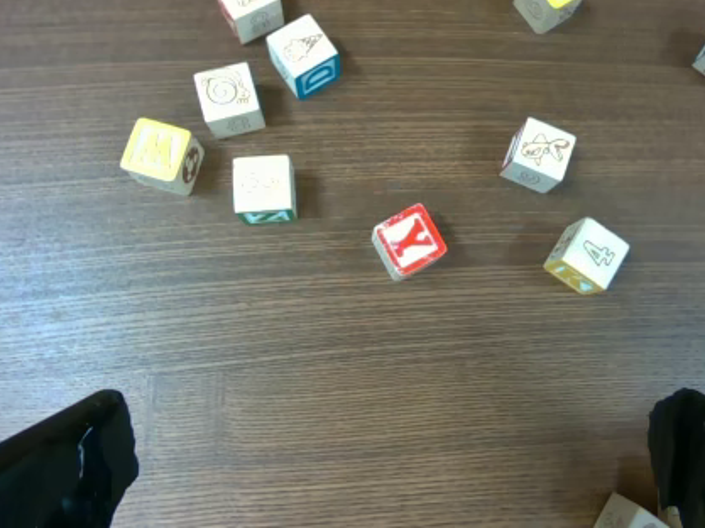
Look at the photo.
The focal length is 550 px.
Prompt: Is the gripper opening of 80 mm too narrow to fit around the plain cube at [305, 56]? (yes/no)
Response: No.

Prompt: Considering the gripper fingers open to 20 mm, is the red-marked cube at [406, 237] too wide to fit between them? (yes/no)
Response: Yes.

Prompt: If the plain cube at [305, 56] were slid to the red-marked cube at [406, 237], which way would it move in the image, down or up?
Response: Down.

